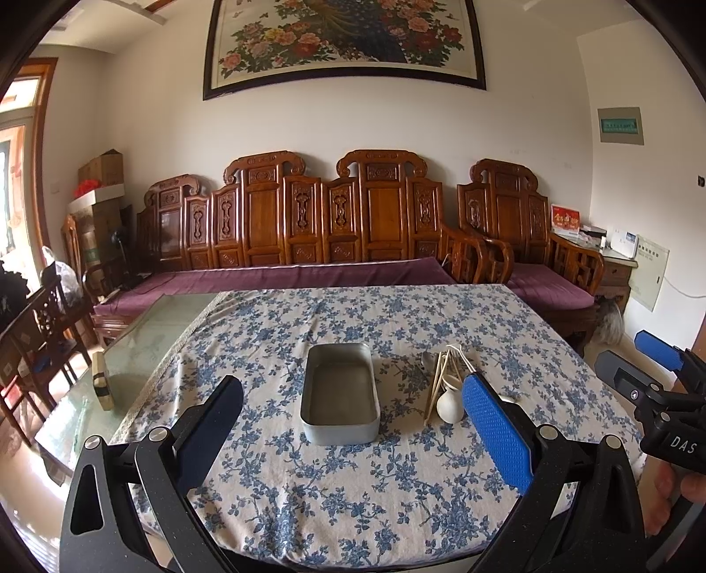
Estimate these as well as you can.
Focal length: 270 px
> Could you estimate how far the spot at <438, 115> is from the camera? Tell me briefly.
About 1.29m from the camera.
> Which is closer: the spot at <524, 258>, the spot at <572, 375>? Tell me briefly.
It looks like the spot at <572, 375> is nearer.
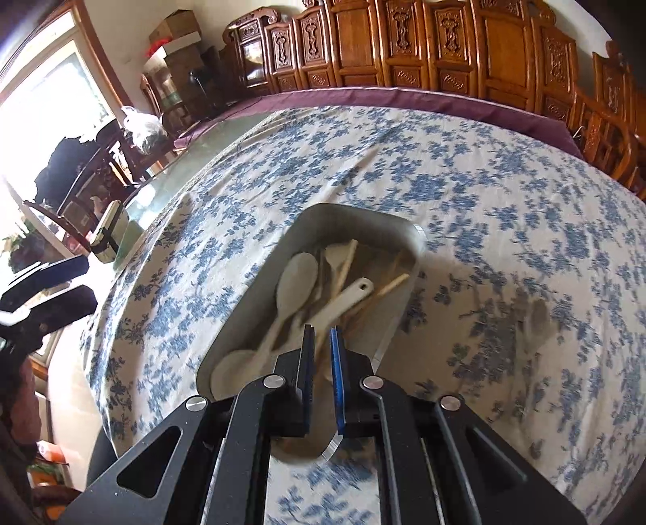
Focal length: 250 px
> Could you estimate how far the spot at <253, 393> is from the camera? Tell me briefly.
About 0.07m from the camera.
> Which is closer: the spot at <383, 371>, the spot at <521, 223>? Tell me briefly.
It looks like the spot at <383, 371> is nearer.
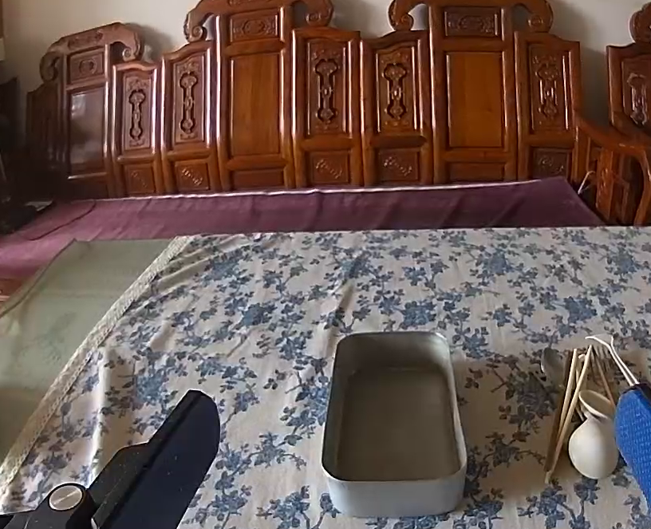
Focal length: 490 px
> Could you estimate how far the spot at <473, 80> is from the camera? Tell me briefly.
About 1.38m from the camera.
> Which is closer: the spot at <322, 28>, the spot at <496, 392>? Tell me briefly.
It looks like the spot at <496, 392> is nearer.
